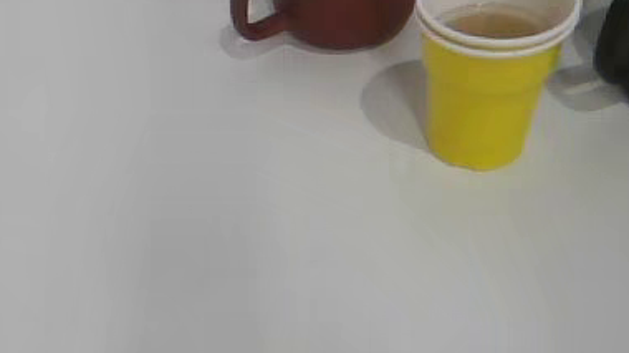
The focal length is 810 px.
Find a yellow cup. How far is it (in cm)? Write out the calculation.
Pixel: (482, 80)
Edge pixels: (424, 62), (556, 62)
Size in the image = 556 - 424 = 132 px
Real size: about 5.8 cm
Distance = focal length * real size / size in the image = 810 * 5.8 / 132 = 35.6 cm
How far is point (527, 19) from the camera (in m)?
0.384
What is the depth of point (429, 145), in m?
0.419
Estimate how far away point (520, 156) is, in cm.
41.2
